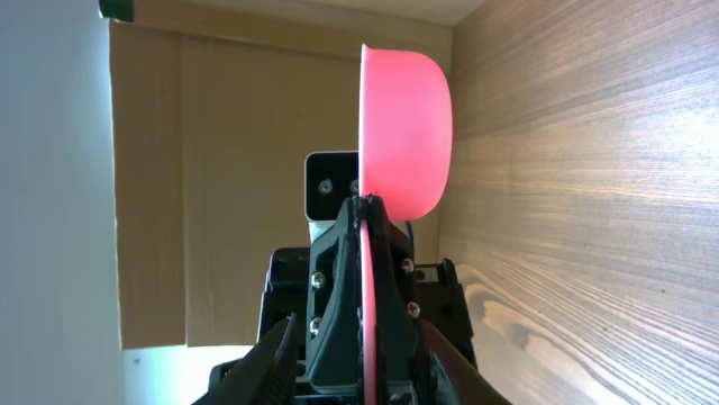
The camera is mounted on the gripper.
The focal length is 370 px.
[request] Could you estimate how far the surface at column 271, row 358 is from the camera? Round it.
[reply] Its depth is about 0.07 meters.
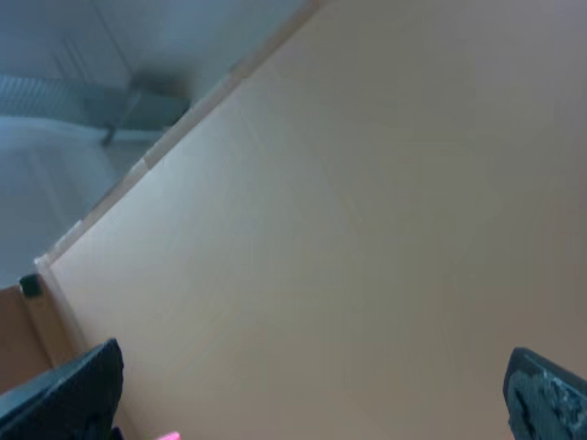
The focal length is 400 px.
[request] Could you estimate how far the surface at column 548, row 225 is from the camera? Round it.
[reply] Its depth is about 0.53 meters.
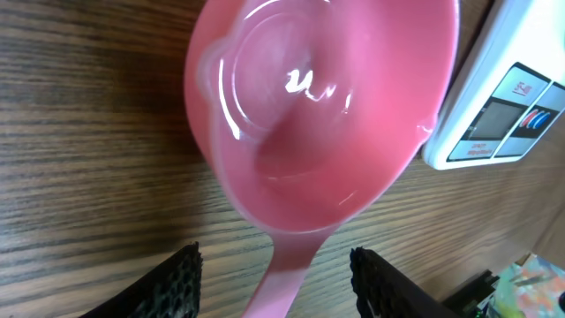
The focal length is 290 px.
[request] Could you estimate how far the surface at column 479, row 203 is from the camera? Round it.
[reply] Its depth is about 0.29 meters.
